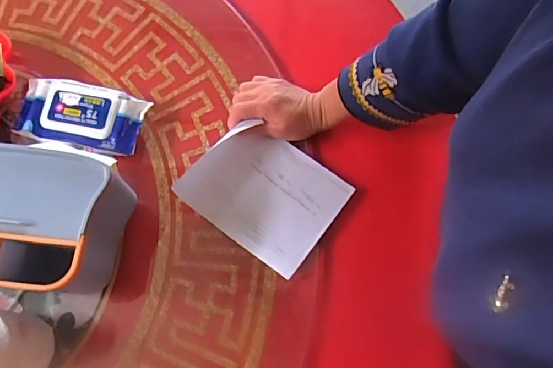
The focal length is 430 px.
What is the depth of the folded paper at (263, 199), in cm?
54.0
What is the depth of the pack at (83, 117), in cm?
57.4
